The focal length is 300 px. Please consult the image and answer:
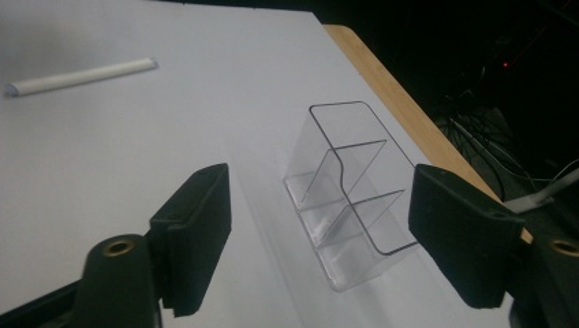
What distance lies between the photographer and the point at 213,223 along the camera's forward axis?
0.261 feet

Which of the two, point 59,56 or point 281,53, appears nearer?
point 59,56

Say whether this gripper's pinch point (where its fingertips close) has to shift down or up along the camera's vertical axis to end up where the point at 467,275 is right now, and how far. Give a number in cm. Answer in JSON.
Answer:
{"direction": "down", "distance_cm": 2.1}

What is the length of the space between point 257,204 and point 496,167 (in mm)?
1998

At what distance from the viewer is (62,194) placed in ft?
0.812

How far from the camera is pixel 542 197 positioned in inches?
55.20

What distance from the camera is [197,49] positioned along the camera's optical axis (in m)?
0.426

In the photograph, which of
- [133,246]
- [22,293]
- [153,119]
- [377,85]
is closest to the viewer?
[133,246]

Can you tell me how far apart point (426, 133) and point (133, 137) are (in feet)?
1.379

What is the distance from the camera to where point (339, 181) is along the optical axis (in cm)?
21.9

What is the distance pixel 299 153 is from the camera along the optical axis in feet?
0.894

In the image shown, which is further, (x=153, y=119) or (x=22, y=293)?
(x=153, y=119)

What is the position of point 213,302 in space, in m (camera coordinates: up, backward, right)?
(-0.107, -0.228, -0.058)

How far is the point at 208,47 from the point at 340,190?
33.0 cm

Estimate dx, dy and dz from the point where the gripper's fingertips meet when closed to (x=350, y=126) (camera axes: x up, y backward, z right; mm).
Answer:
(41, -159, 47)

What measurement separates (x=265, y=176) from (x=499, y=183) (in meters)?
1.872

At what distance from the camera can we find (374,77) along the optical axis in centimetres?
54.4

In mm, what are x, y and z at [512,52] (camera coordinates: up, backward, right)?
(715, -1895, 1440)

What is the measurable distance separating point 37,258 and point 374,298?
270 mm

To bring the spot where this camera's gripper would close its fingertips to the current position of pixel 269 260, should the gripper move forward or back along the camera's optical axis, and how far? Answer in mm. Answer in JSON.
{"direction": "forward", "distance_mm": 149}

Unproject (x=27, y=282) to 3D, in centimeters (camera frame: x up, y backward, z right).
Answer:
(-8.2, -20.5, -18.1)

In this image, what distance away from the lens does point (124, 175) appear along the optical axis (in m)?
0.274

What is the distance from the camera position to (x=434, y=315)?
0.271m

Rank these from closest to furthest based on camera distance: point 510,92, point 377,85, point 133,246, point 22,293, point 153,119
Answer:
point 133,246 → point 22,293 → point 153,119 → point 377,85 → point 510,92

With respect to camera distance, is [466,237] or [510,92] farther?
[510,92]

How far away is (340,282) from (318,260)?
0.027 m

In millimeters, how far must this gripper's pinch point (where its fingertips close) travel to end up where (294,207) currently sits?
196
